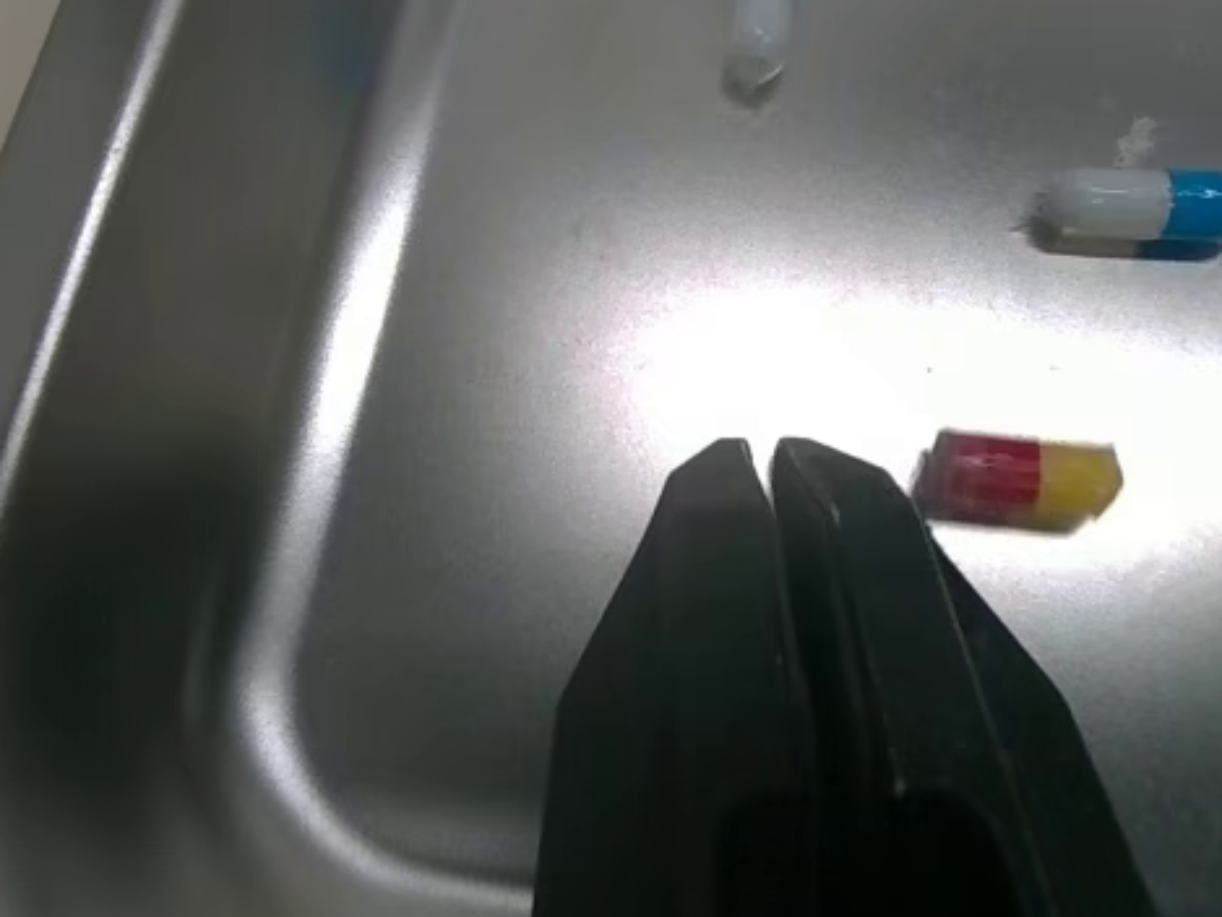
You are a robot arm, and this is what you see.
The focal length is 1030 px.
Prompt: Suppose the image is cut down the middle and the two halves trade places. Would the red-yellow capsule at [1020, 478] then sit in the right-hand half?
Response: No.

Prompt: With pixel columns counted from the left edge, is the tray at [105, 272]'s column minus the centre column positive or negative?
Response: Negative.

